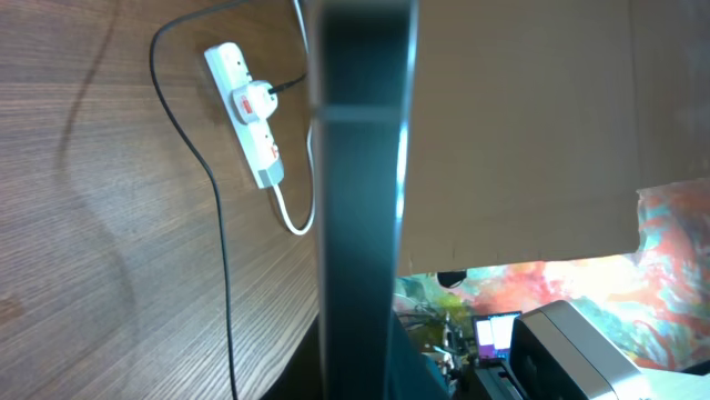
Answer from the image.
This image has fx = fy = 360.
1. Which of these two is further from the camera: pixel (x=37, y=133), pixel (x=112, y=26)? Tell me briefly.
Of pixel (x=37, y=133) and pixel (x=112, y=26), the more remote from the camera is pixel (x=112, y=26).
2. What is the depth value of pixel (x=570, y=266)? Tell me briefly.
In camera coordinates, pixel (x=570, y=266) has a depth of 2.346 m.
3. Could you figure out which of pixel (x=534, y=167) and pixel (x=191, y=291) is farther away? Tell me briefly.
Seen from the camera, of pixel (x=534, y=167) and pixel (x=191, y=291) the further one is pixel (x=534, y=167).
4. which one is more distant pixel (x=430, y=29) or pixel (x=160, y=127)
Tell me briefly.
Of pixel (x=430, y=29) and pixel (x=160, y=127), the more distant from the viewpoint is pixel (x=430, y=29).
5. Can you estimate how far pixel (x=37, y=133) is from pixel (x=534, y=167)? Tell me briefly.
Taking depth into account, pixel (x=534, y=167) and pixel (x=37, y=133) are 0.879 m apart.
